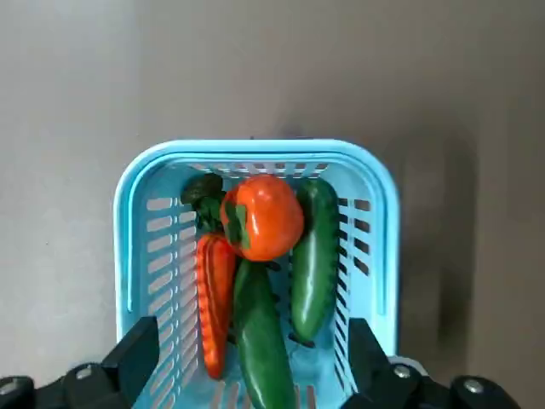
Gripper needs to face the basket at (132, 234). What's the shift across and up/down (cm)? You'd go 9.4 centimetres to the left and 2.4 centimetres up.
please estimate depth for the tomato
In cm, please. Estimated at 29.7 centimetres.
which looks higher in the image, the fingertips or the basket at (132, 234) The basket at (132, 234) is higher in the image.
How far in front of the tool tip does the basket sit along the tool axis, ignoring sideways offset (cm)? Around 8.5 centimetres to go.
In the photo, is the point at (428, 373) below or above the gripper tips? The point at (428, 373) appears below the gripper tips in the photo.
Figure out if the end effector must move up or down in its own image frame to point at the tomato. That's a move up.
